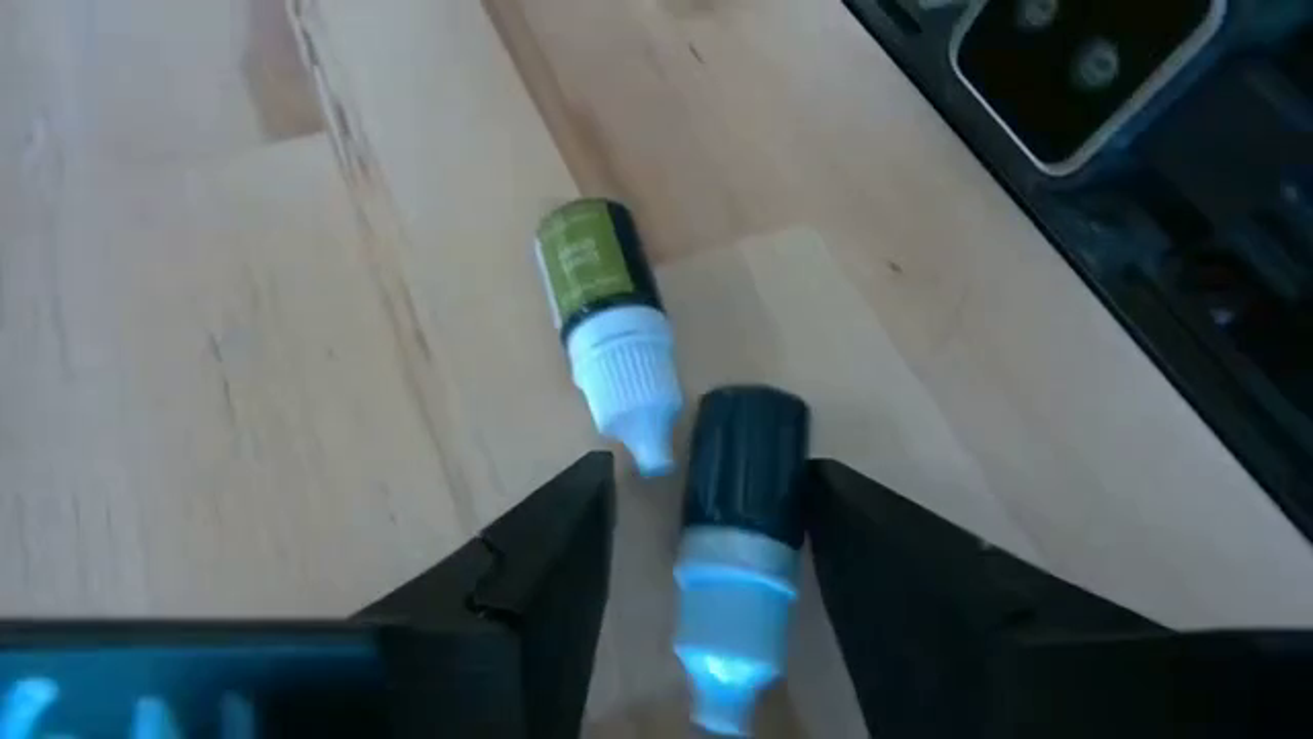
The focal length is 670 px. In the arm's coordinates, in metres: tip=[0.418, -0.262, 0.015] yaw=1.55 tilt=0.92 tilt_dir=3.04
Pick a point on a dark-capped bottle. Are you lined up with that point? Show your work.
Dark-capped bottle: at (741, 536)
Spot straight below the gripper: (722, 490)
Error right in the image ≈ 0.000 m
Error up in the image ≈ -0.011 m
Image right, in the arm's axes = (cos(yaw), sin(yaw)) = (cos(1.55), sin(1.55)) = (0.021, 1.000)
Image up, in the arm's axes = (-sin(yaw), cos(yaw)) = (-1.000, 0.021)
Move = error right · image right + error up · image up = 0.000 · (0.021, 1.000) + (-0.011) · (-1.000, 0.021) = (0.011, 0.000) m
New position = tip + move = (0.418, -0.262) + (0.011, 0.000) = (0.429, -0.262) m
Length of the move = √(0.011² + 0.000²) = 0.011 m
Lined up (within 0.02 m)? 0.011 < 0.02, so yes
